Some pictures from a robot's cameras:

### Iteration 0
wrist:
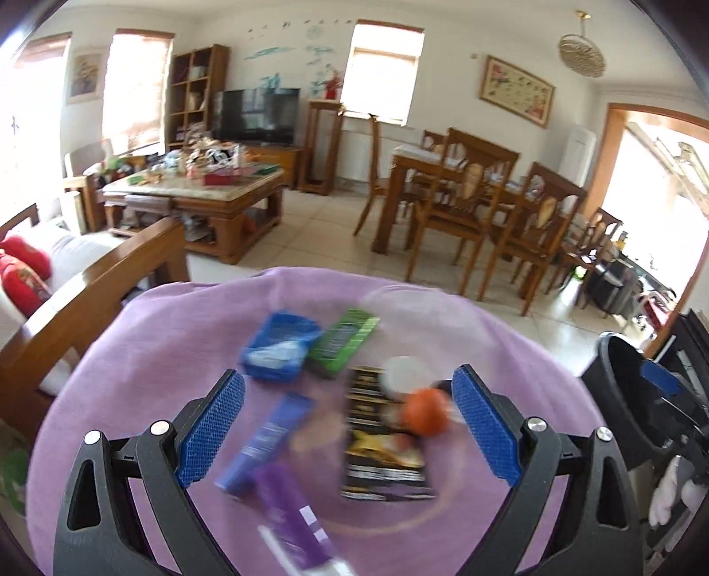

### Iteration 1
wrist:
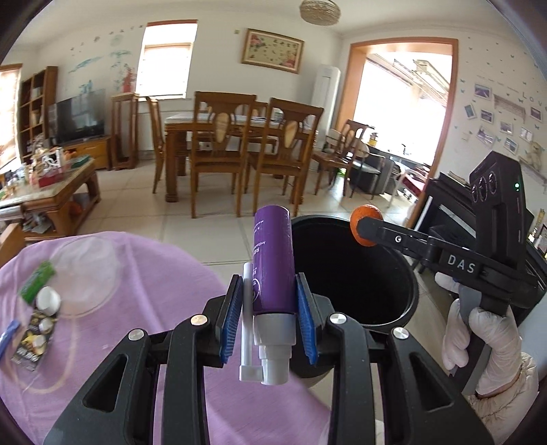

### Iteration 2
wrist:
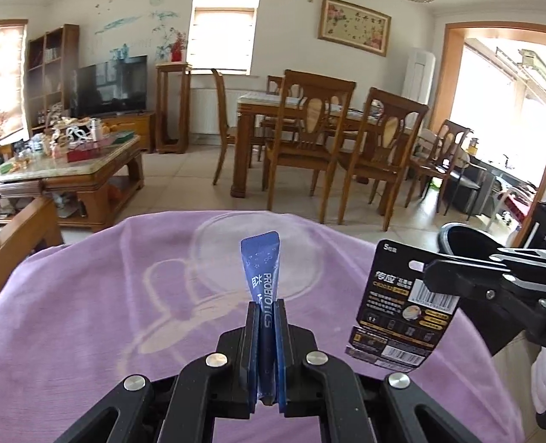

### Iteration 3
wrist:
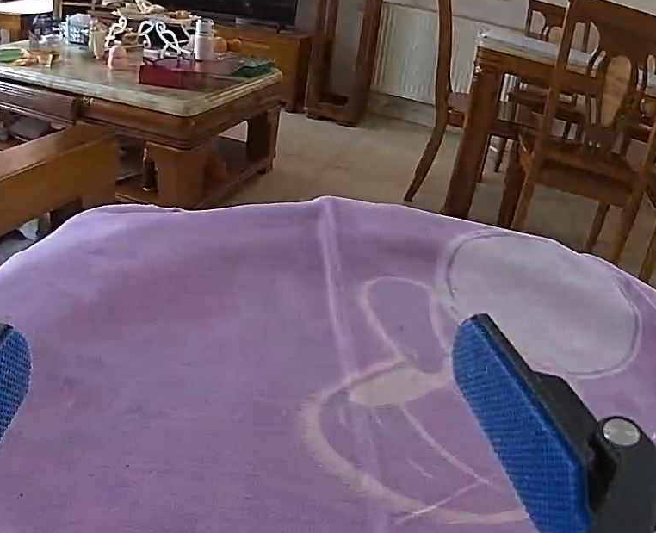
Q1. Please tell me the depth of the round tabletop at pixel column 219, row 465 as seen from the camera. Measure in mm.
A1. 233

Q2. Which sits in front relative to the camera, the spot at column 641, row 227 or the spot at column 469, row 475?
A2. spot at column 469, row 475

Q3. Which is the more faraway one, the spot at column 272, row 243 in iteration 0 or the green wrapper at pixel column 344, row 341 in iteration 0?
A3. spot at column 272, row 243 in iteration 0

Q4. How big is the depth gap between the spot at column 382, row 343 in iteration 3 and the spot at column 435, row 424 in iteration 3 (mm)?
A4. 51

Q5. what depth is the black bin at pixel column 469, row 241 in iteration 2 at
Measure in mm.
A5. 470

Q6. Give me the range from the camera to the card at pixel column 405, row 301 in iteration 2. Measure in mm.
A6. 144

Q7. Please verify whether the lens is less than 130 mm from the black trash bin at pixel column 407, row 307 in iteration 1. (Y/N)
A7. N

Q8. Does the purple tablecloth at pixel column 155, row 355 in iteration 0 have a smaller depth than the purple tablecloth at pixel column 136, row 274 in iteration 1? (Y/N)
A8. Y

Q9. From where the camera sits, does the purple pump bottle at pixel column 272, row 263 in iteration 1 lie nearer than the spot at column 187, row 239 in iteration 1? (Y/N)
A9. Y

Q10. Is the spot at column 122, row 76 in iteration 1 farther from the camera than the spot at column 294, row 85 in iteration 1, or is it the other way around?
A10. spot at column 294, row 85 in iteration 1

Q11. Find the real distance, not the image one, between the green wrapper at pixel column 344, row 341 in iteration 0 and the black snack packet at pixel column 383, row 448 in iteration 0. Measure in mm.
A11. 100

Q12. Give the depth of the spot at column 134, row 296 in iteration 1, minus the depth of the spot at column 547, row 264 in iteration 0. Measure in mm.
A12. -1347

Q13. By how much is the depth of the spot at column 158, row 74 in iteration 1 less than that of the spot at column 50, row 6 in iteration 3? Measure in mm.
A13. 1078

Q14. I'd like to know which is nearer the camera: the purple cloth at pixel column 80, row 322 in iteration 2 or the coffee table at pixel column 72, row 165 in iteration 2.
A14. purple cloth

